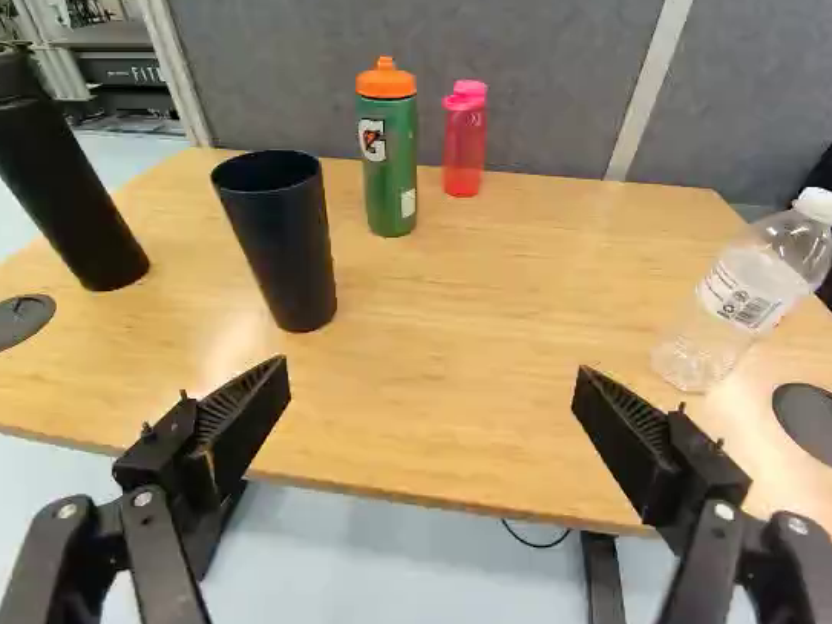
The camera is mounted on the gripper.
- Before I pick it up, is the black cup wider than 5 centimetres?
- Yes.
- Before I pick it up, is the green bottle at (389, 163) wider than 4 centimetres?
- Yes.
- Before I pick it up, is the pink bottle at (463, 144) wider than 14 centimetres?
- No.
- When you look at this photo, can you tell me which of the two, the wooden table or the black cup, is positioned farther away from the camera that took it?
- The wooden table.
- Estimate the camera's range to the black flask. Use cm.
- 35.7 centimetres.
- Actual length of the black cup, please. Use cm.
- 18.1 centimetres.
